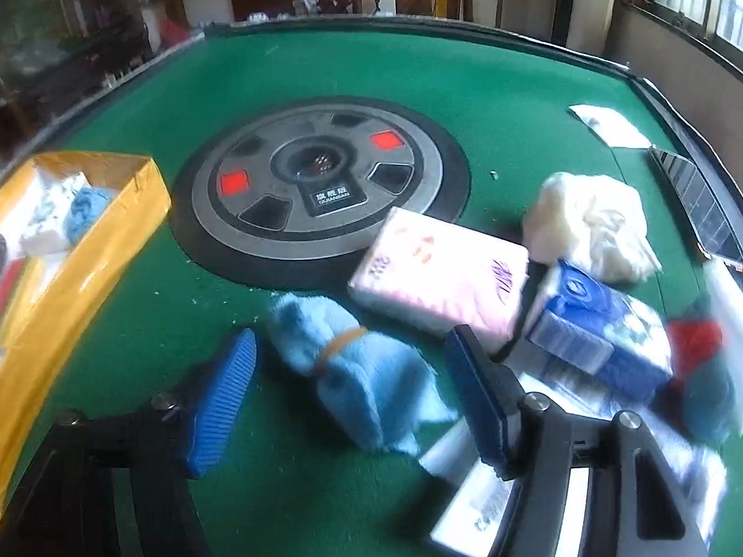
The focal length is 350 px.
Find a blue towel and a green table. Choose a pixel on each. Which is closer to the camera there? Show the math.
Blue towel: at (361, 370), depth ≈ 11.3 cm
Green table: at (458, 86), depth ≈ 34.4 cm
Compare the depths: 11.3 < 34.4
Closer to the camera: blue towel
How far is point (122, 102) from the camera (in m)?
0.42
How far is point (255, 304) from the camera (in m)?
0.18
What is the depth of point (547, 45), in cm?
45.5
